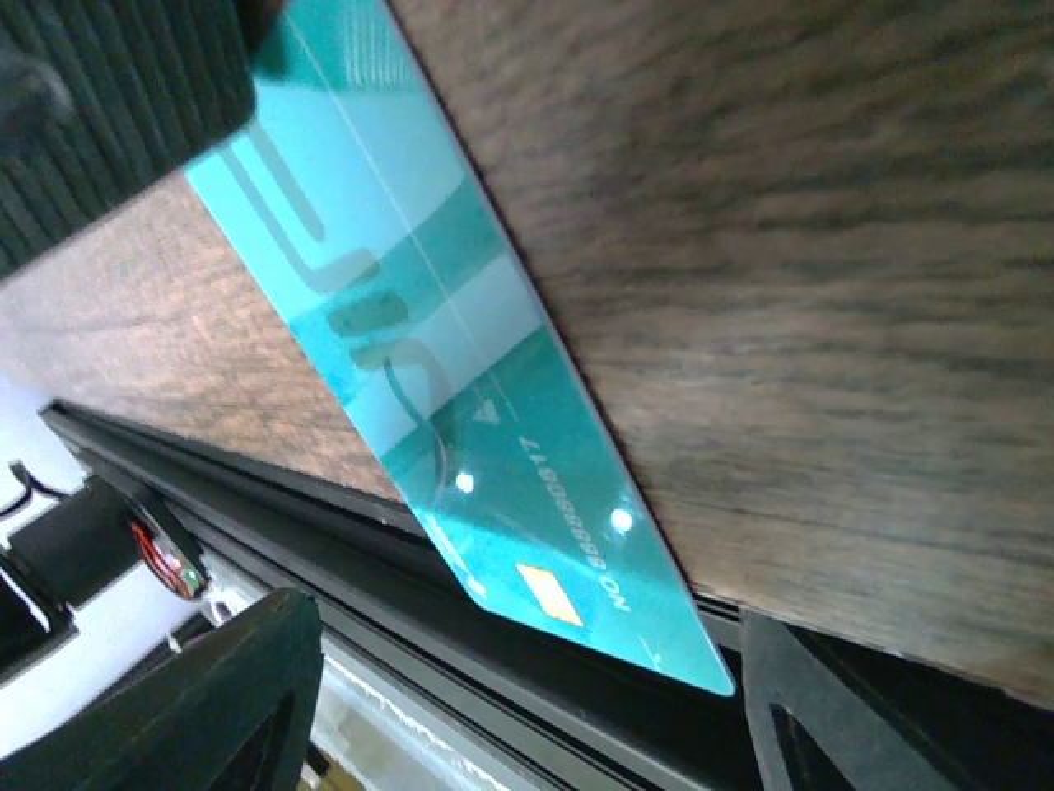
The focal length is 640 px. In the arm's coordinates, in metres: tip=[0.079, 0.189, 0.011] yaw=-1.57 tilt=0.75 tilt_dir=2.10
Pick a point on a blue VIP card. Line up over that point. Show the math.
Blue VIP card: pixel (346, 196)
Going straight down, the gripper lands at: (549, 609)
Gap right in the image: about -0.027 m
Gap up in the image: about 0.059 m
Image right, in the arm's axes = (cos(yaw), sin(yaw)) = (cos(-1.57), sin(-1.57)) = (0.001, -1.000)
Image up, in the arm's axes = (-sin(yaw), cos(yaw)) = (1.000, 0.001)
Move = gap right * image right + gap up * image up = -0.027 * (0.001, -1.000) + 0.059 * (1.000, 0.001) = (0.059, 0.027) m
Goal = tip + move = (0.079, 0.189) + (0.059, 0.027) = (0.138, 0.216) m
Length of the move = sqrt(0.059^2 + 0.027^2) = 0.065 m
Lined up already (within 0.02 m)? 0.065 >= 0.02, so no
